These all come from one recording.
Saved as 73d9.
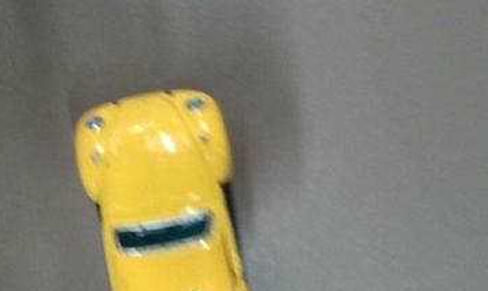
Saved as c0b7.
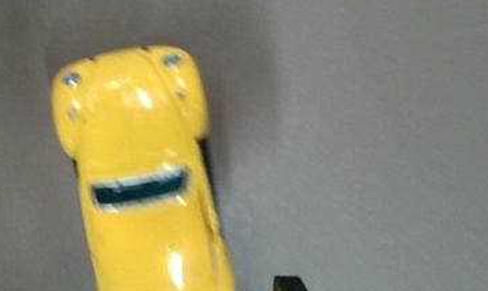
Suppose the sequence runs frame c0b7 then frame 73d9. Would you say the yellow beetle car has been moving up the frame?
no
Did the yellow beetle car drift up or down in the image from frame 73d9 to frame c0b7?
up
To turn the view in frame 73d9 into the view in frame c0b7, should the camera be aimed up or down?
down
